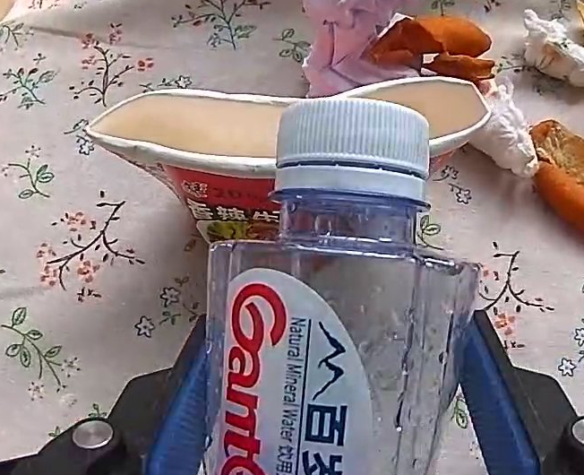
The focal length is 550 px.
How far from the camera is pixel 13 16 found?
0.332 metres

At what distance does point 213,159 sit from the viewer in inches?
7.19

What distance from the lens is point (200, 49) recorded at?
311mm

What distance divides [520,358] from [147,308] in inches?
6.95

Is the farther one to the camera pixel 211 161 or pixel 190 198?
pixel 190 198

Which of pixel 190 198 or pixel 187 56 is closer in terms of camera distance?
pixel 190 198

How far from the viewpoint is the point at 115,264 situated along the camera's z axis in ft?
0.838

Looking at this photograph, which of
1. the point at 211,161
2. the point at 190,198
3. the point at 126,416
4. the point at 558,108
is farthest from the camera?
the point at 558,108

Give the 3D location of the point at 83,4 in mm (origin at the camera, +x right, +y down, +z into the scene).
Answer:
(-138, -146, 318)

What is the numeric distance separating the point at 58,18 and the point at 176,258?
187 mm

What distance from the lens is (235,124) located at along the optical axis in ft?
0.619

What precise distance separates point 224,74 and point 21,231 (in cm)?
14.1

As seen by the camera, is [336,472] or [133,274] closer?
[336,472]

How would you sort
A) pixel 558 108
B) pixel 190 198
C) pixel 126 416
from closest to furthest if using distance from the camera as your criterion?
pixel 126 416, pixel 190 198, pixel 558 108

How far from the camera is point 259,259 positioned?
0.314ft

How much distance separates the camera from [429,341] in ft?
0.319

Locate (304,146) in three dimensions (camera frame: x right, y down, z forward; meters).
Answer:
(0.002, -0.017, 0.103)

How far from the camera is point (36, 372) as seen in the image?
234mm

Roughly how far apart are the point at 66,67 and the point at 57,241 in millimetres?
113

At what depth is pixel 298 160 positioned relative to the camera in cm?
10.4

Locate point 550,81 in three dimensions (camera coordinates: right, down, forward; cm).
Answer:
(16.3, -9.8, 31.4)

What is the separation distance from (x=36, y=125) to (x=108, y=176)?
0.195 ft

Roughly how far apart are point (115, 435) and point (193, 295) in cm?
17.2
